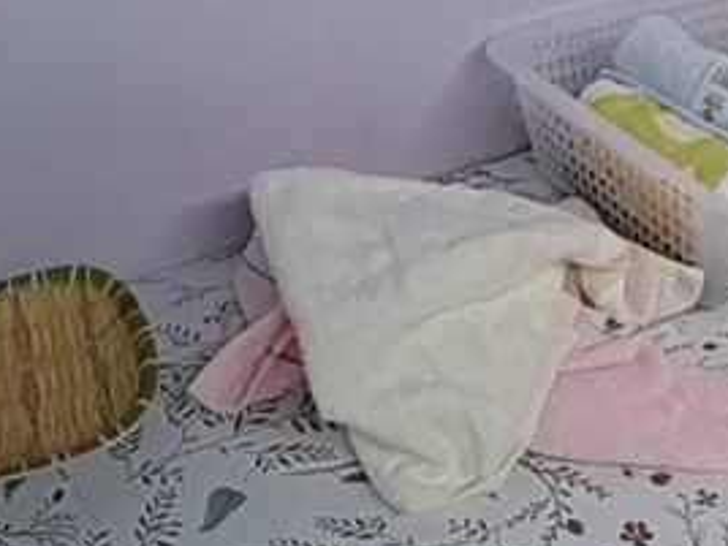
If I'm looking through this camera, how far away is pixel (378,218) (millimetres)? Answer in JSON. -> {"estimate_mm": 515}
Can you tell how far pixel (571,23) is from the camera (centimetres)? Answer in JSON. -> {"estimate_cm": 65.5}
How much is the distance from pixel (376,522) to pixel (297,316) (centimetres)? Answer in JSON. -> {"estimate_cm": 11.1}
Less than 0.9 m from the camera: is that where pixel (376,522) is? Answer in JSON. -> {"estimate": true}
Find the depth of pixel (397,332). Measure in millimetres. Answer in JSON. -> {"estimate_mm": 462}
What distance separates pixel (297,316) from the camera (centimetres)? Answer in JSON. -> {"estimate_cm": 46.5}
